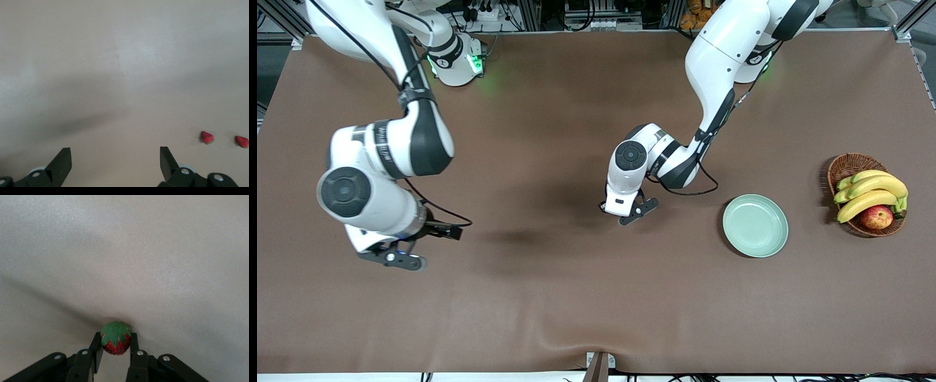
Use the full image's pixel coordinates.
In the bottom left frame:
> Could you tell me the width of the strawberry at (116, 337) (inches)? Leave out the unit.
1.1
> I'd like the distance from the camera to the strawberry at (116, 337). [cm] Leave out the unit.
13.7
